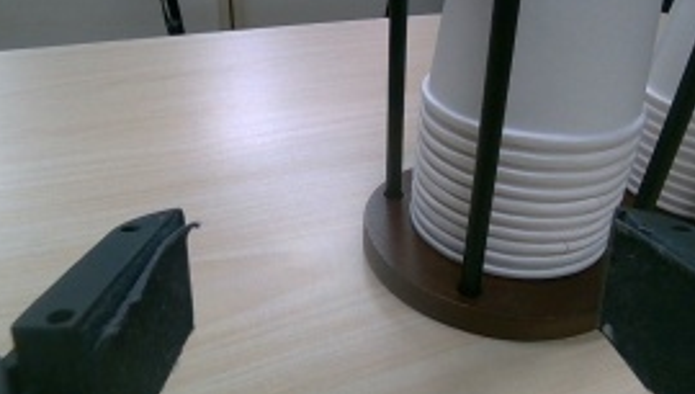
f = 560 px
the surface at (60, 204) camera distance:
0.251 m
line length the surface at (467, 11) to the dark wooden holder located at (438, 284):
0.088 m
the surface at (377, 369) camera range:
0.173 m
